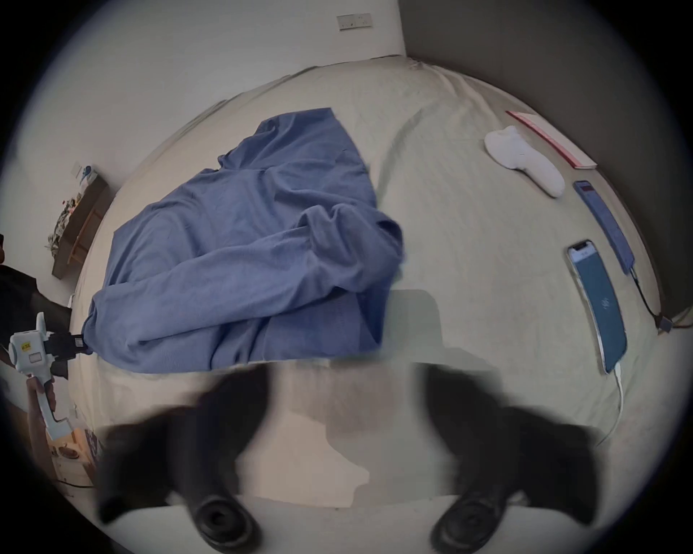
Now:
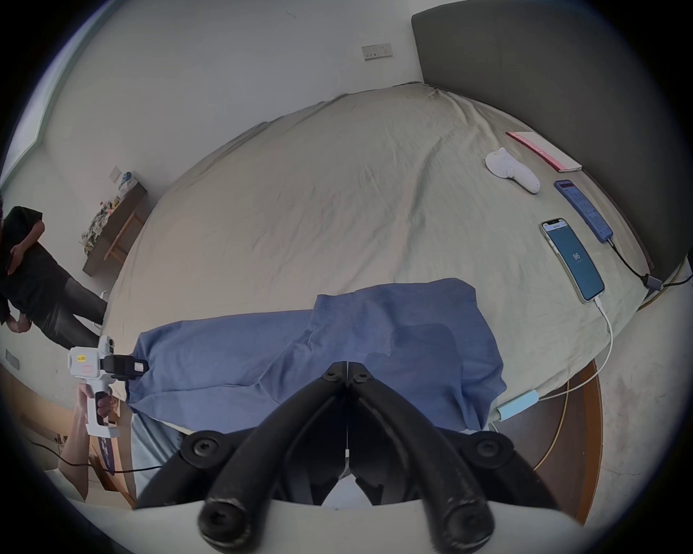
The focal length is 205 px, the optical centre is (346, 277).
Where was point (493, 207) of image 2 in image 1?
[501, 215]
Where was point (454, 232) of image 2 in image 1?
[435, 263]
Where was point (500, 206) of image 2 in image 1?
[510, 214]
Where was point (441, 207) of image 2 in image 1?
[416, 213]
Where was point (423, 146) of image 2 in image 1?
[396, 117]
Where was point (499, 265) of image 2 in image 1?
[505, 329]
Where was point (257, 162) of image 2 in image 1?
[197, 148]
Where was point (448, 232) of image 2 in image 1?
[424, 262]
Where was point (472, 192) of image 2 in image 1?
[467, 187]
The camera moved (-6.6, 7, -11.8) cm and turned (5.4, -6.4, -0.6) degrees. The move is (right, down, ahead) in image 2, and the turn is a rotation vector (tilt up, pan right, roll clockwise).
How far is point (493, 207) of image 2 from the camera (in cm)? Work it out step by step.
Same point in image 1: (501, 215)
Lens distortion: too large to triangulate
Depth ≈ 27.2 cm
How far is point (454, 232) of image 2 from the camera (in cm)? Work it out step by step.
Same point in image 1: (435, 263)
Lens distortion: too large to triangulate
Depth ≈ 26.9 cm
